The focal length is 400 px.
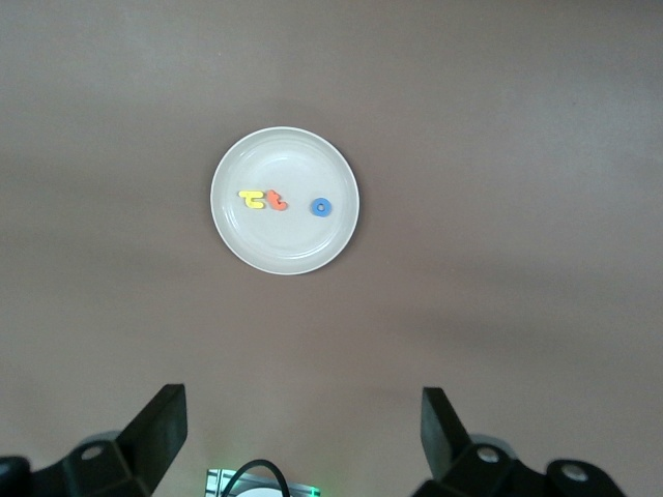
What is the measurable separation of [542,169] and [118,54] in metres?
0.577

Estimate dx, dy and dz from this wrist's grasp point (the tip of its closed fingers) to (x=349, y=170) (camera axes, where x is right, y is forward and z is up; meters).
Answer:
(0.031, 0.355, 0.163)

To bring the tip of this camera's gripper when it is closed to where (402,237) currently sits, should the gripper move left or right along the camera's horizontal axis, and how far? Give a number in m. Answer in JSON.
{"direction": "right", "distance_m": 0.106}

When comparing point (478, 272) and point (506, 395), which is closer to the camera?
point (478, 272)

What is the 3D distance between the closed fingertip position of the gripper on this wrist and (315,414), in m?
0.519

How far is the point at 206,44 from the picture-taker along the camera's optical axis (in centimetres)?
51.0

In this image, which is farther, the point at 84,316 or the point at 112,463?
the point at 84,316

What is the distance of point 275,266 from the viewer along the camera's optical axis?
1.865 ft

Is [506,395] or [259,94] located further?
[506,395]

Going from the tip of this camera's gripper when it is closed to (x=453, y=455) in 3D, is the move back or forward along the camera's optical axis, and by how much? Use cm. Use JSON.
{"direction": "back", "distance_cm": 5.1}

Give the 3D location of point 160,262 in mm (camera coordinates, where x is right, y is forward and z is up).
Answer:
(-257, 589, -18)

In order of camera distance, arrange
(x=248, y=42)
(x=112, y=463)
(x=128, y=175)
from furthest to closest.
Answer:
(x=128, y=175) → (x=248, y=42) → (x=112, y=463)

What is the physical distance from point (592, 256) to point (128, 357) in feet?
2.326

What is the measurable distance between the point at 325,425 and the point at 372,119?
0.473 m

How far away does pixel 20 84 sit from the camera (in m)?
0.533

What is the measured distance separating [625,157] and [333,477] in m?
0.651

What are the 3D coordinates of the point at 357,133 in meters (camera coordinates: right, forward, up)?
(0.031, 0.529, 0.155)

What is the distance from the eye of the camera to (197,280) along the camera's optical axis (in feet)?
1.945

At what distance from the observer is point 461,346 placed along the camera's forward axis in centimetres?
59.9

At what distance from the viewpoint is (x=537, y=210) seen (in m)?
0.543

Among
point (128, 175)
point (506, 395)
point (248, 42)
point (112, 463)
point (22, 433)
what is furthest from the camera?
point (22, 433)

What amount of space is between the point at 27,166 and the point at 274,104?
36.4 centimetres

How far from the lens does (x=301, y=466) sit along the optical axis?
667 mm

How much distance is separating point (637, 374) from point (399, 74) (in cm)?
56.2

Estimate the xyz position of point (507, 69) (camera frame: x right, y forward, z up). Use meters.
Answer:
(0.218, 0.501, 0.227)

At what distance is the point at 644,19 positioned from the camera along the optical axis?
18.90 inches

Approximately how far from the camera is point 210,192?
0.558 meters
